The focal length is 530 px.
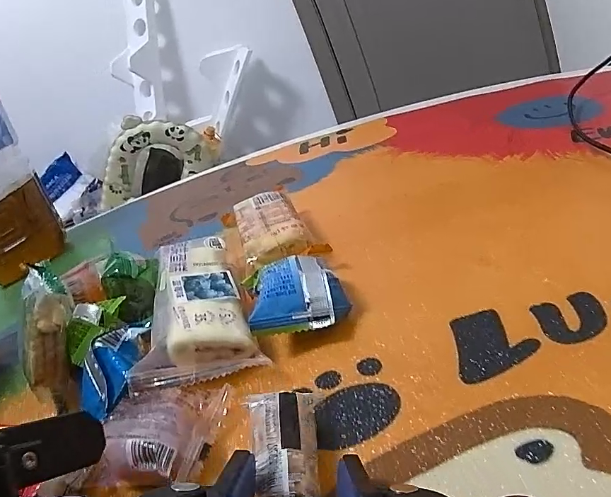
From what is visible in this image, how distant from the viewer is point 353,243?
307mm

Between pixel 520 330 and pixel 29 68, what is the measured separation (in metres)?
2.159

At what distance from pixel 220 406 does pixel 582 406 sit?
0.137 metres

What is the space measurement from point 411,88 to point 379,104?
13.0 cm

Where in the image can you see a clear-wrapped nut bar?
(283, 460)

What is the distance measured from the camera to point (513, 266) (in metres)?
0.233

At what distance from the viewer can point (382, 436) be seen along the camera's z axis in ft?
0.566

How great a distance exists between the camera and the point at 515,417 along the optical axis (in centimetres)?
15.9

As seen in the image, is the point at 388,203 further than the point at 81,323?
Yes

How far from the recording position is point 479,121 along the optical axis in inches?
16.88

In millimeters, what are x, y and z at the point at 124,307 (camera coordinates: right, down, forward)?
(-98, 30, 274)

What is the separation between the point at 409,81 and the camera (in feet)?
5.965

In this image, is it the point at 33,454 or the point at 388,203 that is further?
the point at 388,203

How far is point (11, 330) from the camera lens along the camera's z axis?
39.5 centimetres

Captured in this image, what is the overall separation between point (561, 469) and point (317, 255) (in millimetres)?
173

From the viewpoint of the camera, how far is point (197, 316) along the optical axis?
23.4 cm

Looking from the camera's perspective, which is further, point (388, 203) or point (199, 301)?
point (388, 203)

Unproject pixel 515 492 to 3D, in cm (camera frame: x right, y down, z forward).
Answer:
(6.3, 6.9, 13.4)
